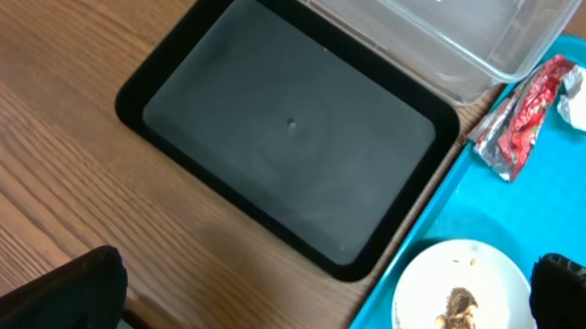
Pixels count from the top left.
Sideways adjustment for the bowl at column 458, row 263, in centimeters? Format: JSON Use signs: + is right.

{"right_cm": 11.6}

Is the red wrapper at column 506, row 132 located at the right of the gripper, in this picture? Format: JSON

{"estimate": true}

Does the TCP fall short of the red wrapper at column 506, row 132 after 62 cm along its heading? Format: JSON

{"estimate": false}

